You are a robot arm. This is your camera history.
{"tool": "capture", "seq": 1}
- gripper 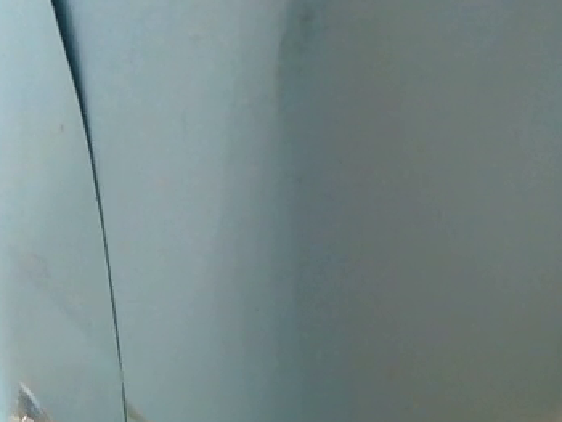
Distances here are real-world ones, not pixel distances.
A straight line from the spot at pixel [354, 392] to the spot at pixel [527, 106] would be four centimetres long.
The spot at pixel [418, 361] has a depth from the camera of seven centimetres.
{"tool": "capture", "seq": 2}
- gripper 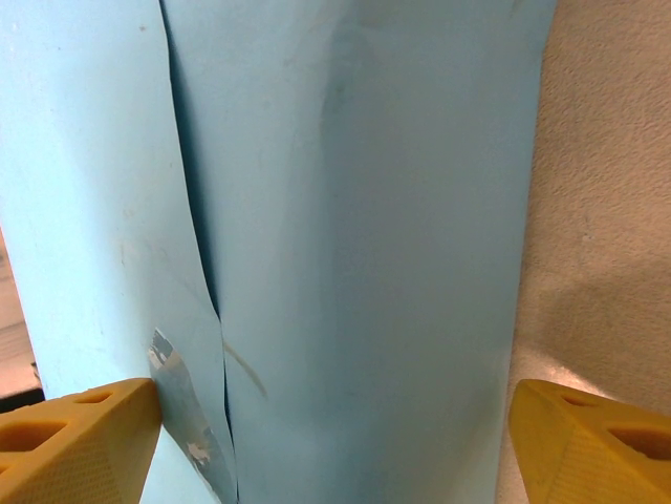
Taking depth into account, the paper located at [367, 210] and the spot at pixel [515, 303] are five centimetres apart.
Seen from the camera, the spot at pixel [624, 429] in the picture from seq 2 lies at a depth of seven centimetres.
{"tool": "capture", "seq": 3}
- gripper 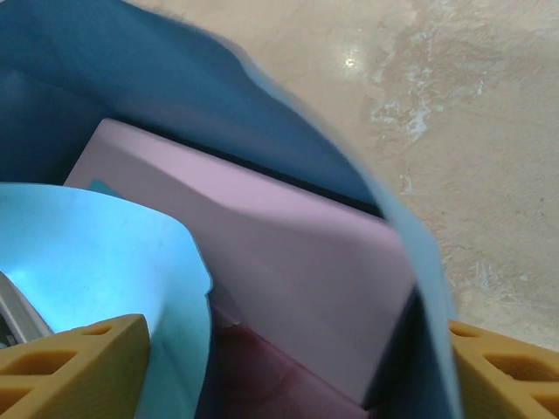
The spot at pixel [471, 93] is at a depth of twenty-two centimetres.
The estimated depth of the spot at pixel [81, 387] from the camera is six centimetres.
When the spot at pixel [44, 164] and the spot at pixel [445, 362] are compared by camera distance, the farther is the spot at pixel [44, 164].
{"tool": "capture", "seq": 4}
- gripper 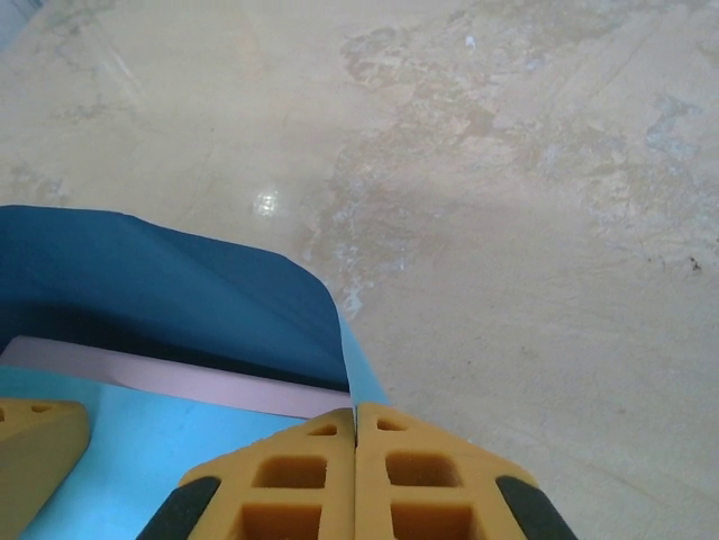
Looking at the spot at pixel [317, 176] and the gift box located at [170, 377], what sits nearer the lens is the gift box located at [170, 377].
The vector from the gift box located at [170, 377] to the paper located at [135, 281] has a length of three centimetres.
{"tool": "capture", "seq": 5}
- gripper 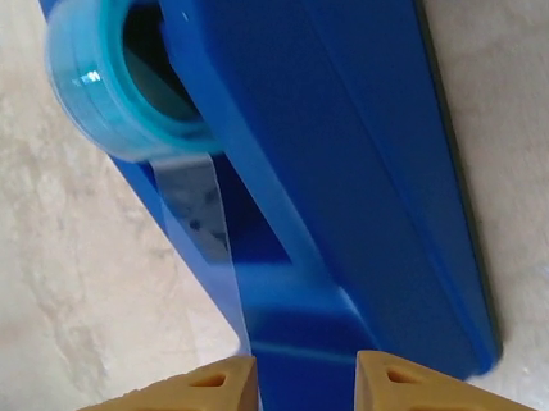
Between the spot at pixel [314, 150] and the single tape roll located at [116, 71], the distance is four centimetres.
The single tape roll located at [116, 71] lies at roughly eight centimetres from the camera.
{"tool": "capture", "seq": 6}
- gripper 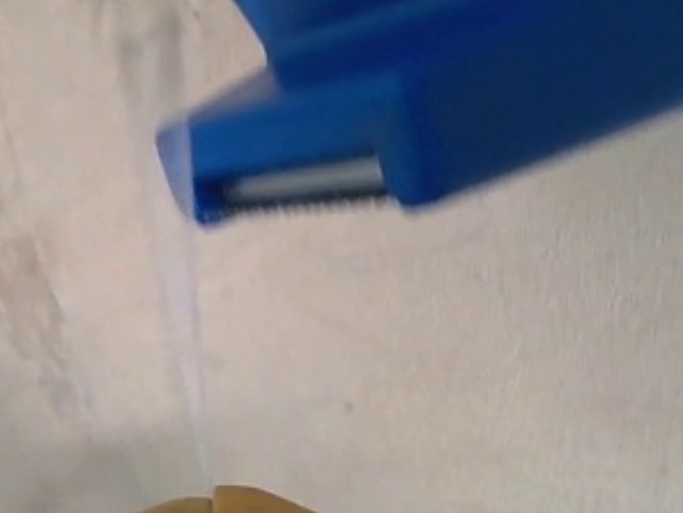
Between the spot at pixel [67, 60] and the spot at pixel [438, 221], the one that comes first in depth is the spot at pixel [438, 221].
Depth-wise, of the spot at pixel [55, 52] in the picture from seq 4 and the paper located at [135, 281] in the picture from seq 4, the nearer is the paper located at [135, 281] in the picture from seq 4.
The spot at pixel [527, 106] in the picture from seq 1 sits eight centimetres from the camera.
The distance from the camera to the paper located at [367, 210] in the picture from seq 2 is six centimetres.
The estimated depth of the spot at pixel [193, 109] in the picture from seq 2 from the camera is six centimetres.
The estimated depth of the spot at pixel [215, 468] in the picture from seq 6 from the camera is twenty-nine centimetres.
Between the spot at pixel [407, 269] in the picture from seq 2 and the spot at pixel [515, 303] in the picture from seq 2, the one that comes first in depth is the spot at pixel [407, 269] in the picture from seq 2.
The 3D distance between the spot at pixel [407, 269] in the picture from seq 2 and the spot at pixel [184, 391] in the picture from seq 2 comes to six centimetres.
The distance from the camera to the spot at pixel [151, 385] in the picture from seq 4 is fifteen centimetres.
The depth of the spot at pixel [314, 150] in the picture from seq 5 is nine centimetres.
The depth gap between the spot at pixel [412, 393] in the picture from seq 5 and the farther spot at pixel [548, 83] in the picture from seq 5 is three centimetres.
